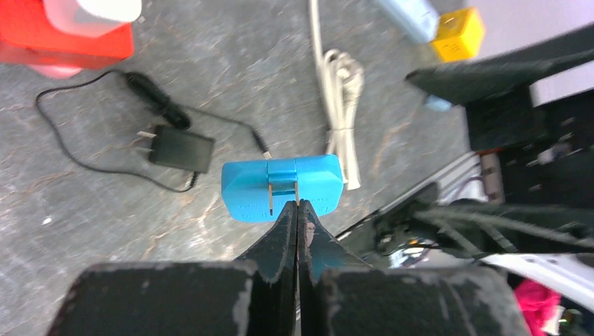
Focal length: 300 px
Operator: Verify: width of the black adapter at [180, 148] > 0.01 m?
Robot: Yes.
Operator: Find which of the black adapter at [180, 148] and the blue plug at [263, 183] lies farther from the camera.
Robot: The black adapter.
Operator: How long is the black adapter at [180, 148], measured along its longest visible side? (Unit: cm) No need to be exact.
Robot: 5 cm.
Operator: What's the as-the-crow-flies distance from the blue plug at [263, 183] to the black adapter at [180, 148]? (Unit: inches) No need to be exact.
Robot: 5 in.
